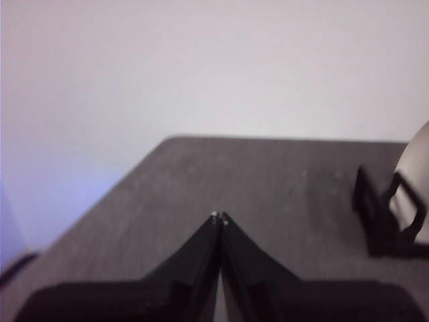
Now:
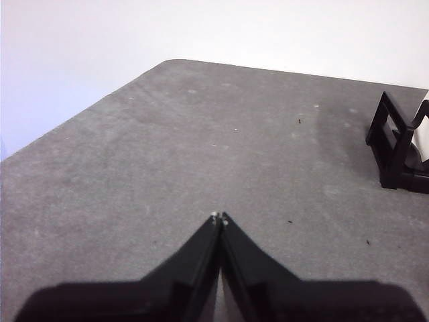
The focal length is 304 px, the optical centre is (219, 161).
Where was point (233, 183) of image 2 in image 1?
hidden
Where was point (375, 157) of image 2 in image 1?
[361, 224]
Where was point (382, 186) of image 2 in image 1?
[369, 255]
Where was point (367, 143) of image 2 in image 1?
[353, 210]
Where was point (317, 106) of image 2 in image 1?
[305, 173]
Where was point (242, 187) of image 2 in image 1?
hidden
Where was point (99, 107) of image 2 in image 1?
[110, 197]
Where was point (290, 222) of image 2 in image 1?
hidden
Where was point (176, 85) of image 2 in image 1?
[177, 165]
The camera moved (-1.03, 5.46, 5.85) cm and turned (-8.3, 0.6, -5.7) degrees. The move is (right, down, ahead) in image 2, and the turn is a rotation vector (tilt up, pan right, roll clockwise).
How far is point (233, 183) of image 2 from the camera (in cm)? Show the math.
Match in image 1: hidden, so can't triangulate
Depth ≈ 35.9 cm
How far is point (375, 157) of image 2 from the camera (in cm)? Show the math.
Match in image 1: (361, 224)
Lens distortion: small
Without the rotation = (361, 224) rotated by (8.3, -0.6, 5.7) degrees = (349, 192)
Disparity in y = 192 - 157 = 35 px
Pixels from centre = 192 - 161 = 31 px
Depth = (focal length · move down - pixels from centre · move ahead) / disparity = (304 · 5.46 - 31 · 5.85) / 35 = (1659.84 - 181.35) / 35 = 1478.49 / 35 = 42.2 cm
